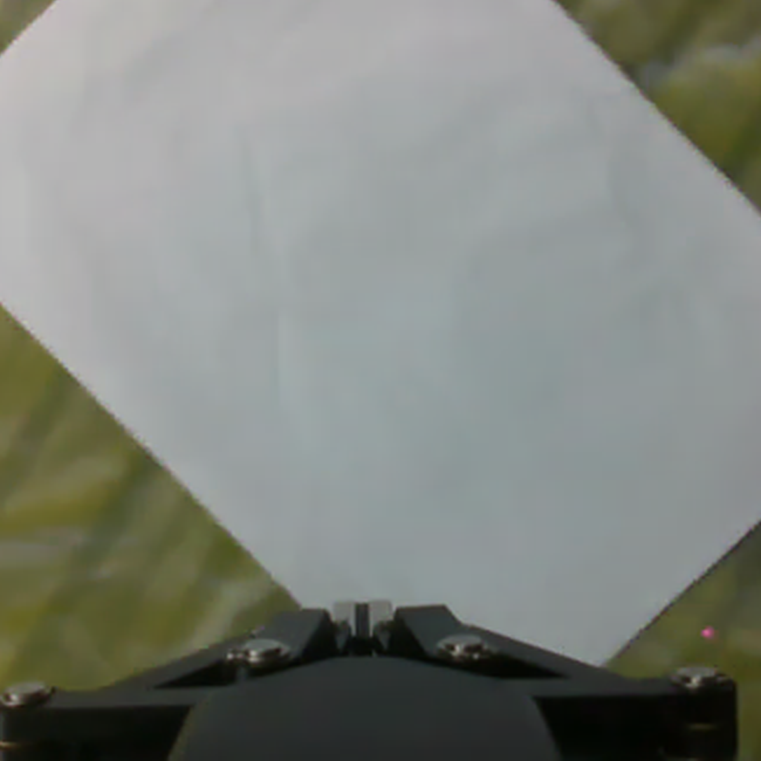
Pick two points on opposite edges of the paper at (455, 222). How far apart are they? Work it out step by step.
Physical size ~ 20.9 cm
Edge pixels: (187, 486), (615, 67)
Size in pixels = sqrt((615 - 187)**2 + (486 - 67)**2) = 599 px
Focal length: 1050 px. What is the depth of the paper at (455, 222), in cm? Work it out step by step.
Distance from the camera = focal length * physical size / size in pixels = 1050 * 20.9 / 599 = 36.6 cm
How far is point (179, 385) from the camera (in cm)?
37.3
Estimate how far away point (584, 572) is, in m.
0.373
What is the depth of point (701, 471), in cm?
37.0
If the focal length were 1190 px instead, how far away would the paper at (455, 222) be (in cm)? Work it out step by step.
Distance from the camera = focal length * physical size / size in pixels = 1190 * 20.9 / 599 = 41.5 cm
